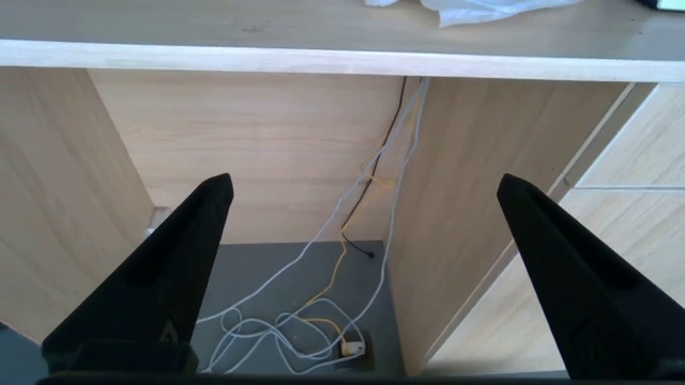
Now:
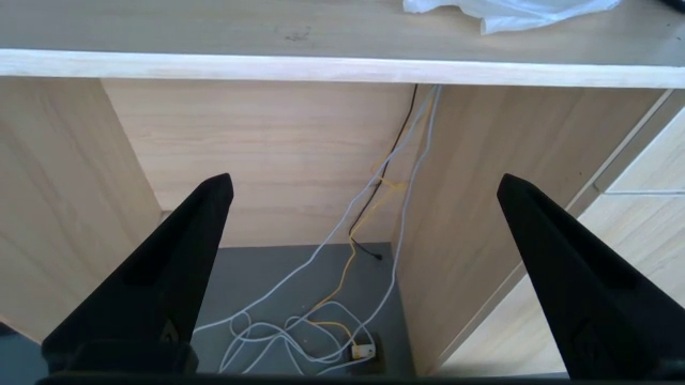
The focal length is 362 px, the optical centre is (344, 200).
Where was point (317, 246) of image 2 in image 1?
[306, 243]
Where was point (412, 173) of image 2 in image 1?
[402, 171]
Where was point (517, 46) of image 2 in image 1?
[474, 38]
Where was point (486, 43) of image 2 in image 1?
[448, 35]
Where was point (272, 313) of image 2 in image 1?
[263, 310]
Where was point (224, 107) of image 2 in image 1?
[213, 103]
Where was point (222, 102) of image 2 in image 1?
[211, 98]
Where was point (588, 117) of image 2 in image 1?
[560, 112]
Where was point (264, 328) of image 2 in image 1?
[255, 324]
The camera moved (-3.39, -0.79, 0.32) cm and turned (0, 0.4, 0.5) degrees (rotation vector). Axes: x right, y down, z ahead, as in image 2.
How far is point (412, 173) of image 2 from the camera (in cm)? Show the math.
Match in image 1: (402, 171)
Lens distortion: small
Without the rotation = (402, 171) rotated by (0, -0.4, -0.5) degrees = (399, 171)
Disparity in x = 399 - 412 = -13 px
Pixels from centre = 399 - 344 = 55 px
Depth = (focal length * move right - pixels from centre * move ahead) / disparity = (362 * (-3.39) - 55 * 0.32) / (-13) = (-1227.18 - 17.6) / (-13) = -1244.78 / (-13) = 95.8 cm
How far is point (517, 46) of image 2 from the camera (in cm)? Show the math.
Match in image 1: (474, 38)
Lens distortion: small
Without the rotation = (474, 38) rotated by (0, -0.4, -0.5) degrees = (470, 37)
Disparity in x = 470 - 517 = -47 px
Pixels from centre = 470 - 344 = 126 px
Depth = (focal length * move right - pixels from centre * move ahead) / disparity = (362 * (-3.39) - 126 * 0.32) / (-47) = (-1227.18 - 40.32) / (-47) = -1267.5 / (-47) = 27.0 cm
